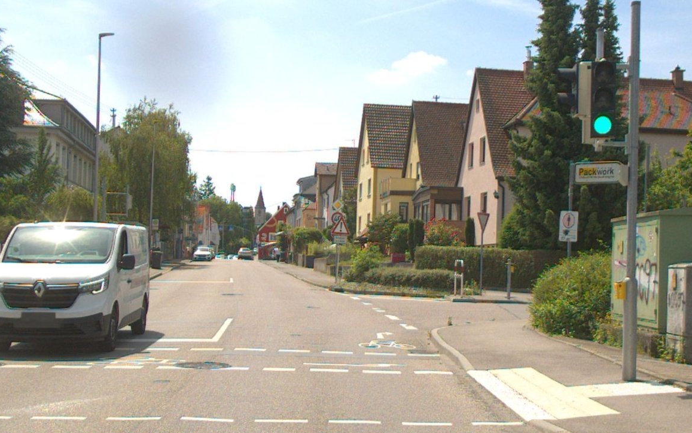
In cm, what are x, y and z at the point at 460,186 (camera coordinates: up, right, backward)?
(164, 657, -5560)

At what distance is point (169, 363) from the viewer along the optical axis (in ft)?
45.8

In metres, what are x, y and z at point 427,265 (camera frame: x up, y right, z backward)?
(-2.13, 3.69, -43.88)

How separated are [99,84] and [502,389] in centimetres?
3357

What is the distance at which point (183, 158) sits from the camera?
74.1 metres

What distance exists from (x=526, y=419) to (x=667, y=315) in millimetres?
6564

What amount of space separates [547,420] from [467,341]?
7.99 meters

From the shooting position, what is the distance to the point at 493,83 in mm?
52420

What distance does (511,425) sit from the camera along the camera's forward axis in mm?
9112

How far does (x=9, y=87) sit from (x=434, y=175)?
28973mm

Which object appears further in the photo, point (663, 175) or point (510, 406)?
point (663, 175)

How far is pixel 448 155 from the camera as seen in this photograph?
2627 inches

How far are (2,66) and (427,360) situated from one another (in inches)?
1481

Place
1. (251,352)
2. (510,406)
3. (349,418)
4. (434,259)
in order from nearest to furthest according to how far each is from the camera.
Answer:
(349,418) → (510,406) → (251,352) → (434,259)

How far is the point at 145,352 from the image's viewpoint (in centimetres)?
1561

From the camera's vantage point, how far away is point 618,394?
10528mm

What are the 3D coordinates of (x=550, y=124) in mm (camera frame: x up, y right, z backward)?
(3331, 7769, -36894)

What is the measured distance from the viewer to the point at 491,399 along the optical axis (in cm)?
1077

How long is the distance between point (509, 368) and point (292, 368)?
3017 millimetres

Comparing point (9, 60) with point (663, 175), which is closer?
point (663, 175)

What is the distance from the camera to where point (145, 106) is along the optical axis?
73.5 meters

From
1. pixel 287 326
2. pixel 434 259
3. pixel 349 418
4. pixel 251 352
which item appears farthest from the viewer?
pixel 434 259

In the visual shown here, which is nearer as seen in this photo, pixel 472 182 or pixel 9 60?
pixel 9 60
